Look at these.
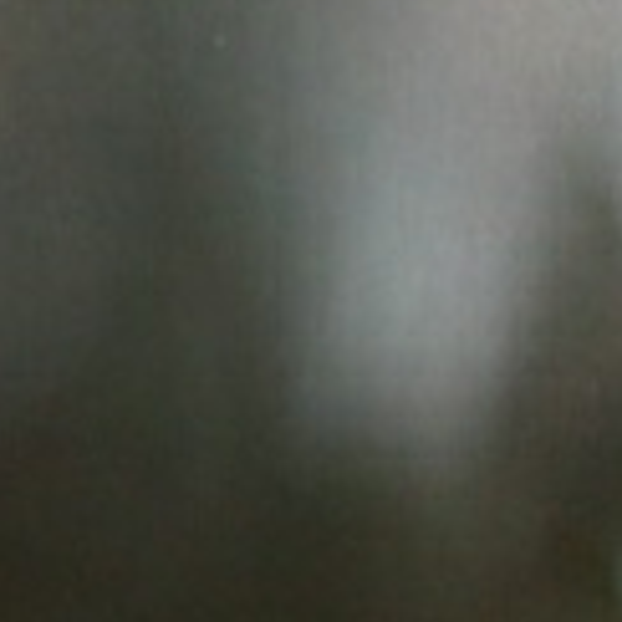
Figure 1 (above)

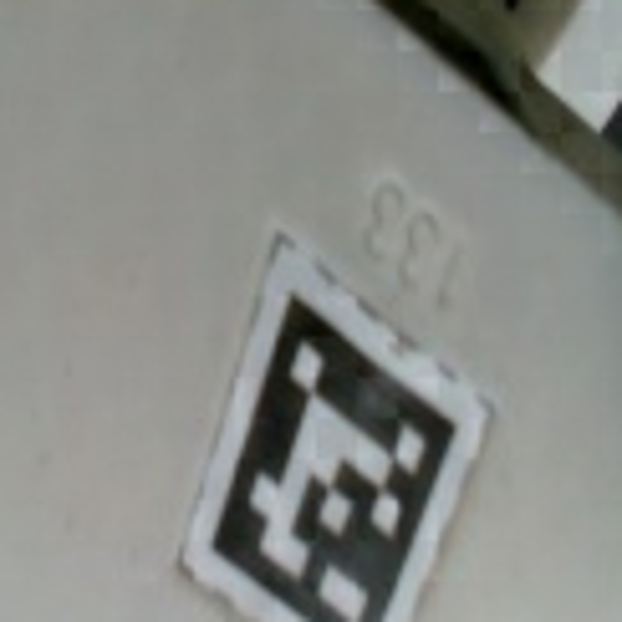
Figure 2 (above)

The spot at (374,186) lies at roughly 0.079 m from the camera.
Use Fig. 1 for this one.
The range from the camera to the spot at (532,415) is 0.092 m.
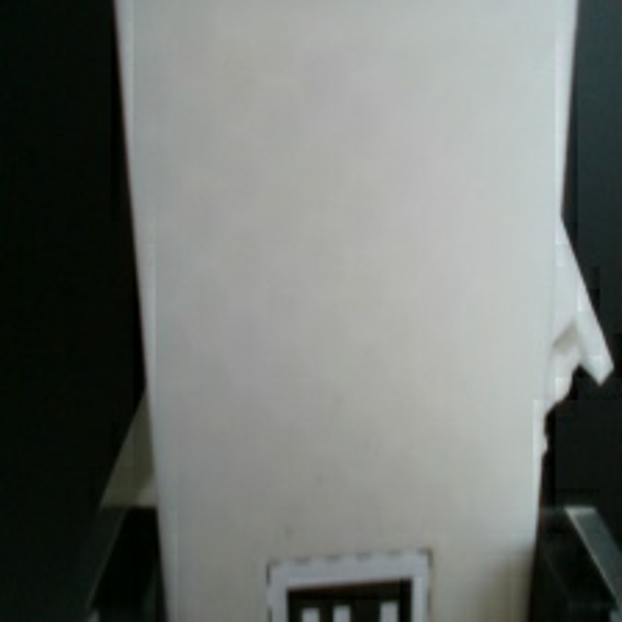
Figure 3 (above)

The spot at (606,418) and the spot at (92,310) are 0.289 m apart.
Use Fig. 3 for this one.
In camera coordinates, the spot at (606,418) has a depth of 0.259 m.
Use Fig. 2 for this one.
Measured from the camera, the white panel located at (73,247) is 0.079 m away.
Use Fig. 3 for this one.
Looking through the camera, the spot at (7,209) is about 0.212 m away.
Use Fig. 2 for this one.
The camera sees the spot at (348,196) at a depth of 0.079 m.
